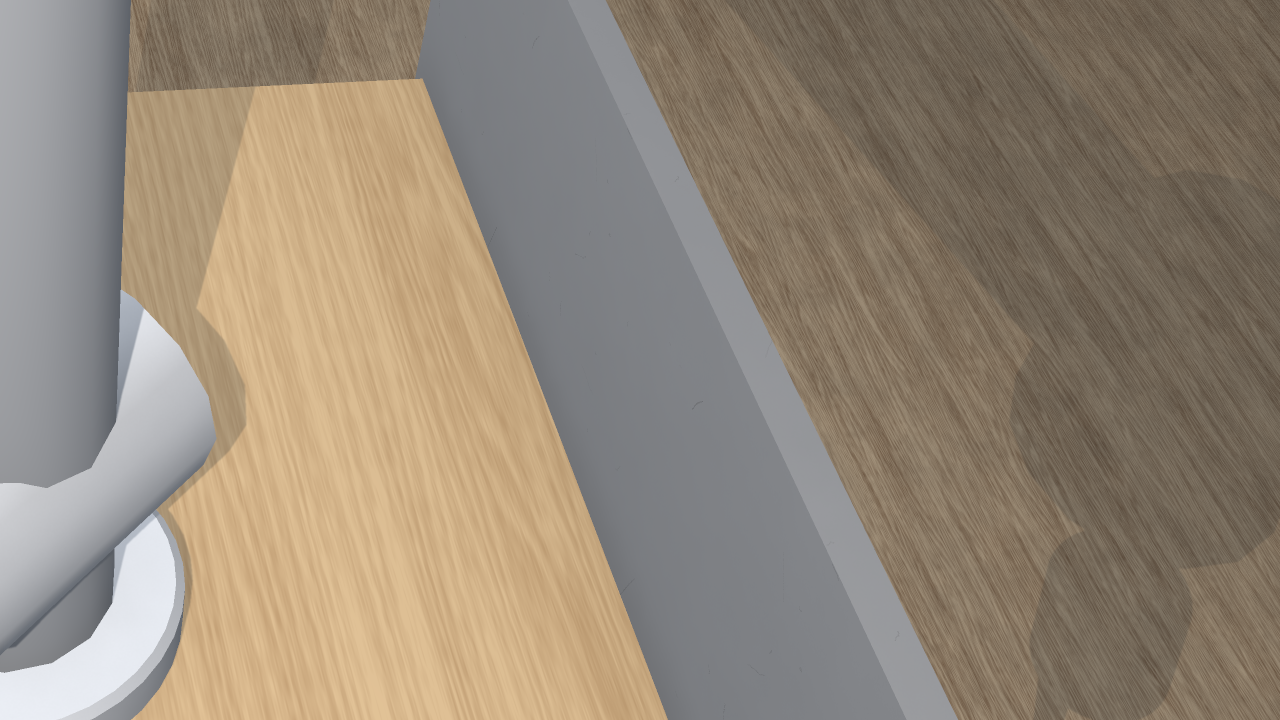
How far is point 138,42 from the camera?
1.86 m

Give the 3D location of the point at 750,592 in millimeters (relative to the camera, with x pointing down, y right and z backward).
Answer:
(99, 47, -672)

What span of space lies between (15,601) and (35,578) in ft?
0.04

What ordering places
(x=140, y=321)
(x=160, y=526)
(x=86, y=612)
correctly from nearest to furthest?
(x=140, y=321) < (x=86, y=612) < (x=160, y=526)

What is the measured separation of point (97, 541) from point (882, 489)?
123.1 cm

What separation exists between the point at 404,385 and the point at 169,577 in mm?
186

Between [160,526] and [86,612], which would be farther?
[160,526]

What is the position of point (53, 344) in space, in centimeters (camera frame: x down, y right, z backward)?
(-0.5, -18.9, -51.1)

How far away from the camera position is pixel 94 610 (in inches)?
26.38

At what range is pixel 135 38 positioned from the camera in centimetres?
186.7

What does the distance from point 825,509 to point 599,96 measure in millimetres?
246

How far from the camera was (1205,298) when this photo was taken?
207.8 centimetres

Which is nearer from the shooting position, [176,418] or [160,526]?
[176,418]

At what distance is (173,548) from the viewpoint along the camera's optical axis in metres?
0.72

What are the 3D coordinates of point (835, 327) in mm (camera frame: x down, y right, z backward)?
(-38, 231, -1869)

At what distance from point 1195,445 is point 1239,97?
0.74m

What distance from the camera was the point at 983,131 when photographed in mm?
2178

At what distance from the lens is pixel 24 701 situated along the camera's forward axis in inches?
25.86

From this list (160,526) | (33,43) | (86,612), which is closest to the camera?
(33,43)

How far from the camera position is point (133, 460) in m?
0.60

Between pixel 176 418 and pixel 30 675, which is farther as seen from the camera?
pixel 30 675

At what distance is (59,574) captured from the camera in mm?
585

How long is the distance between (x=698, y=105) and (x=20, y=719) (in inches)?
59.84
